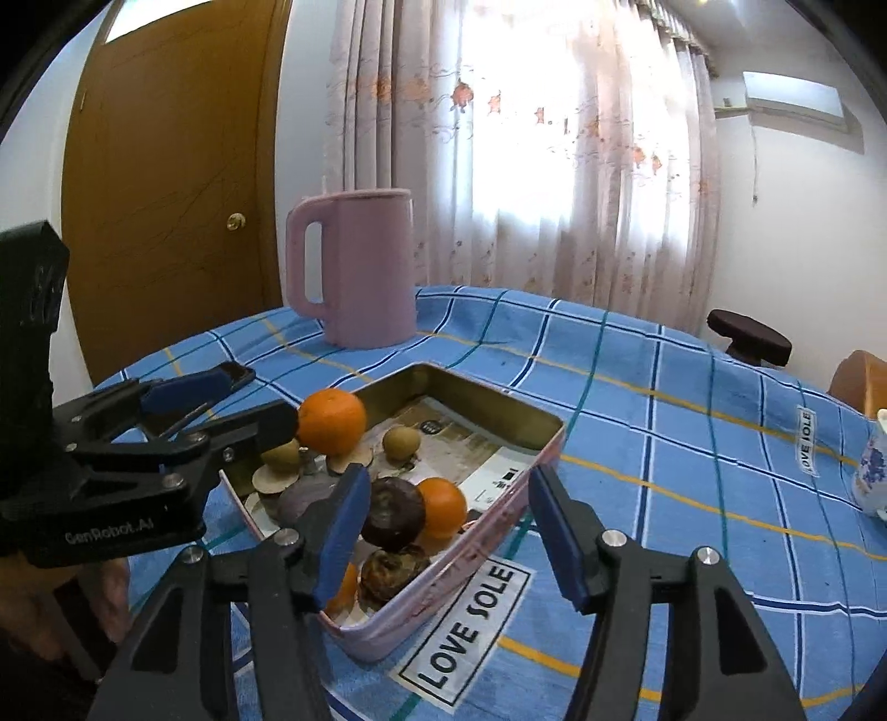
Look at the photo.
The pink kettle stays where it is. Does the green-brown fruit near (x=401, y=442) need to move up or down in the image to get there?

up

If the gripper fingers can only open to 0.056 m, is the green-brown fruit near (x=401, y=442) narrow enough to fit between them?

Yes.

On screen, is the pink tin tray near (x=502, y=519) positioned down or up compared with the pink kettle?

down

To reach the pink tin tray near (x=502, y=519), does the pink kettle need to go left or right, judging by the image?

right

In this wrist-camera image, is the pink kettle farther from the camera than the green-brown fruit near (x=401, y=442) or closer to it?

farther

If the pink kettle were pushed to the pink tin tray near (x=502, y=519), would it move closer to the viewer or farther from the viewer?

closer

